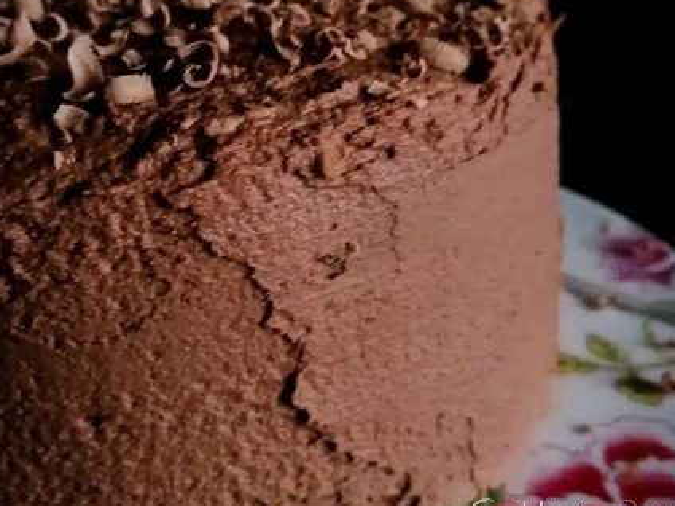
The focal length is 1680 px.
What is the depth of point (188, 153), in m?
0.408
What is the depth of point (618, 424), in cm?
48.7
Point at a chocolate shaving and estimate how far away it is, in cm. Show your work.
Position in the image: (83, 69)
Endpoints: (83, 99), (85, 35)
Apparent span = sqrt((85 - 83)^2 + (99 - 35)^2) = 64 px
Physical span: about 1.6 cm
Distance = focal length * physical span / apparent span = 1680 * 1.6 / 64 = 42.0 cm
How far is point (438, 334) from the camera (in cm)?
44.8
